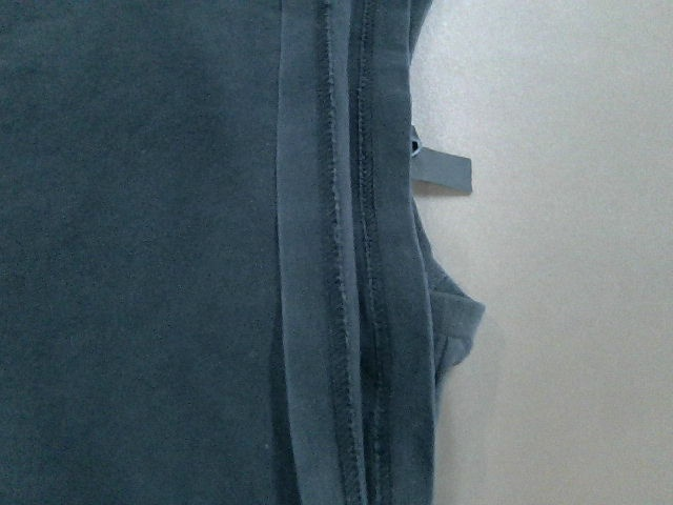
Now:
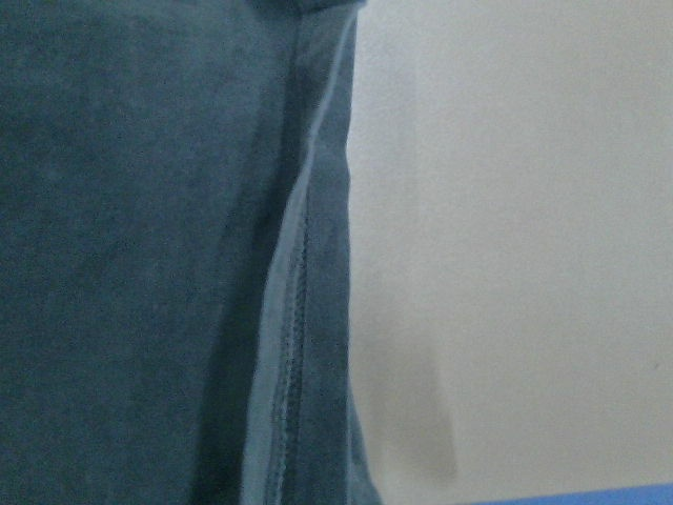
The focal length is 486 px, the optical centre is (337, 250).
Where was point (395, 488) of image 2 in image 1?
out of view
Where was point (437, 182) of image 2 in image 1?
out of view
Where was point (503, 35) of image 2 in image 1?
out of view
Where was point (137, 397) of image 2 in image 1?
out of view
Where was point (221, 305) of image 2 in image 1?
out of view
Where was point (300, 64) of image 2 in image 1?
out of view
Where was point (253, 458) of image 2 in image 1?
out of view
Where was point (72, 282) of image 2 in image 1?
out of view
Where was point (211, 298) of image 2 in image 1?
out of view
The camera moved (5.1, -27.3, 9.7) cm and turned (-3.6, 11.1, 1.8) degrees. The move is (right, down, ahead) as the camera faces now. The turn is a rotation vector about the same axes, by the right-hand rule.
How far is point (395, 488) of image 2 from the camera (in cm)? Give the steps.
Same point in image 1: out of view, so can't triangulate
Depth by eye ≈ 16.4 cm
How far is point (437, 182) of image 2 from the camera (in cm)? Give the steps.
Same point in image 1: out of view, so can't triangulate
Depth by eye ≈ 18.7 cm
